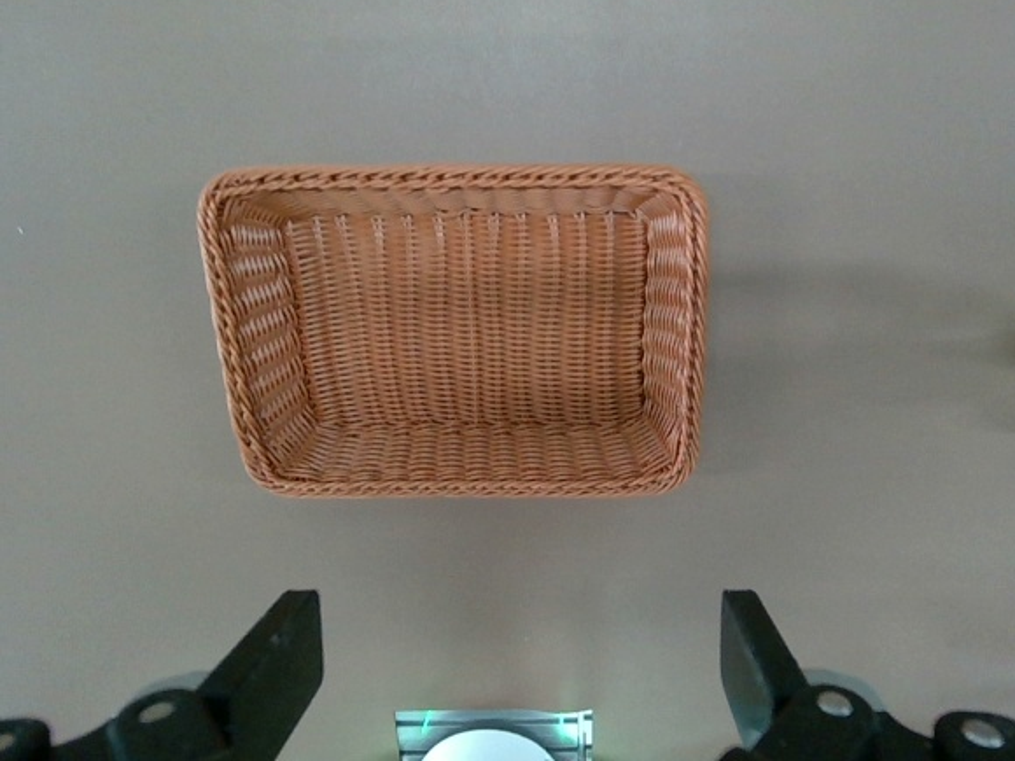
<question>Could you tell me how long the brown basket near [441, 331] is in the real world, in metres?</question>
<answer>0.340 metres</answer>
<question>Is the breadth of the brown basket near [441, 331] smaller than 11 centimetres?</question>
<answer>no</answer>
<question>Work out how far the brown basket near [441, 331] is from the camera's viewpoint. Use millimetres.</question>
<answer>537 millimetres</answer>
